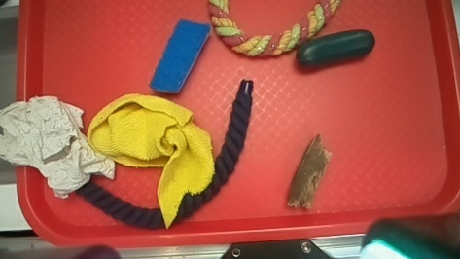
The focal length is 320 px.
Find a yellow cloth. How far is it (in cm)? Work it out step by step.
Position in the image: (153, 139)
Edge pixels: (115, 100), (200, 192)
Size in pixels = √((200 − 115)² + (192 − 100)²) = 125 px
True size ≈ 10.6 cm
Depth = focal length × true size ÷ size in pixels = 320 × 10.6 ÷ 125 = 27.1 cm
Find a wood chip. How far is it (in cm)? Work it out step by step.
Position in the image: (310, 172)
Edge pixels: (297, 168), (322, 177)
Size in pixels = √((322 − 297)² + (177 − 168)²) = 27 px
True size ≈ 2.2 cm
Depth = focal length × true size ÷ size in pixels = 320 × 2.2 ÷ 27 = 26.1 cm
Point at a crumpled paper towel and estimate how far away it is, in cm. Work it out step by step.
Position in the image: (40, 143)
Edge pixels: (36, 168), (69, 105)
Size in pixels = √((69 − 36)² + (168 − 105)²) = 71 px
True size ≈ 6.2 cm
Depth = focal length × true size ÷ size in pixels = 320 × 6.2 ÷ 71 = 27.9 cm
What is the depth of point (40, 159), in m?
0.27
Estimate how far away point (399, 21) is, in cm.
30.8
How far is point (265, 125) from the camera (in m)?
0.29
